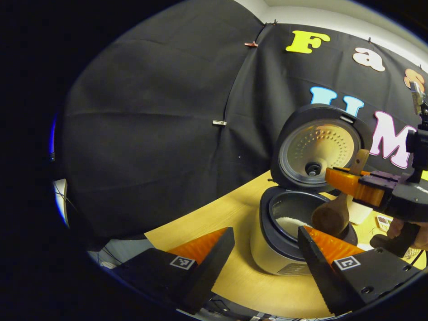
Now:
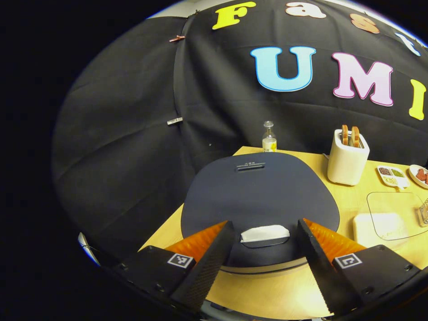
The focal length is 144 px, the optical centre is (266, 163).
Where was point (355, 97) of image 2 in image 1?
[379, 155]
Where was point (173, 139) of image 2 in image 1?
[211, 139]
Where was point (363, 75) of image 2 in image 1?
[392, 137]
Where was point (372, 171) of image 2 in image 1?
[372, 218]
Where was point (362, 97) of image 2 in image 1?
[385, 156]
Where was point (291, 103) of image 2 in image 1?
hidden
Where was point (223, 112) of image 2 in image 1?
[265, 133]
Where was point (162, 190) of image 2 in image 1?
[178, 181]
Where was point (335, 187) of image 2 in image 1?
hidden
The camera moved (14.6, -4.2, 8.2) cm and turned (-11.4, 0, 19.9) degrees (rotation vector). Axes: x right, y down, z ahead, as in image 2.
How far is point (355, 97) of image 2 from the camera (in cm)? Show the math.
Match in image 1: (379, 155)
Lens distortion: too large to triangulate
Depth ≈ 56.1 cm
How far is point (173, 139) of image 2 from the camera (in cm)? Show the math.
Match in image 1: (211, 139)
Lens distortion: too large to triangulate
Depth ≈ 77.1 cm
